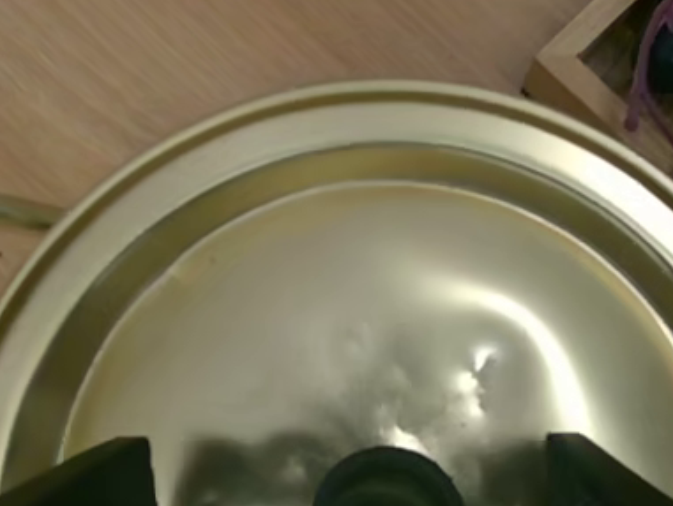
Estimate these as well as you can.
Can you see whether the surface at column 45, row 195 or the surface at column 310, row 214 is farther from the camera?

The surface at column 45, row 195

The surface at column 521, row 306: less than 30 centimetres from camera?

Yes

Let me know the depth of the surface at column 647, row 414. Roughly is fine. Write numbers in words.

Twelve centimetres

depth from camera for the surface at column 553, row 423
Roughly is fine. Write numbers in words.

Twelve centimetres

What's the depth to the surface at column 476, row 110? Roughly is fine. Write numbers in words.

Thirteen centimetres

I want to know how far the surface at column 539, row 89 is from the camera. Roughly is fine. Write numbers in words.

Twenty centimetres

